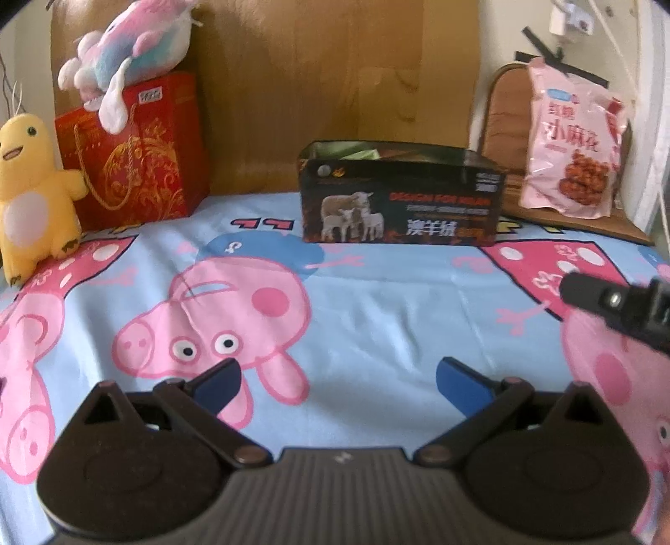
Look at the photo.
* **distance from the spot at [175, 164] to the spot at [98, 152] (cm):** 12.4
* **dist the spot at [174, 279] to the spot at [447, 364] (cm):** 23.6
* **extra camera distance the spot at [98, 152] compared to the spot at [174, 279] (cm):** 3.9
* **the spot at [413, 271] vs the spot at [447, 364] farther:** spot at [413, 271]
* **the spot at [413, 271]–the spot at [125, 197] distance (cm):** 36.0
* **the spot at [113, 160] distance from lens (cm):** 30.3
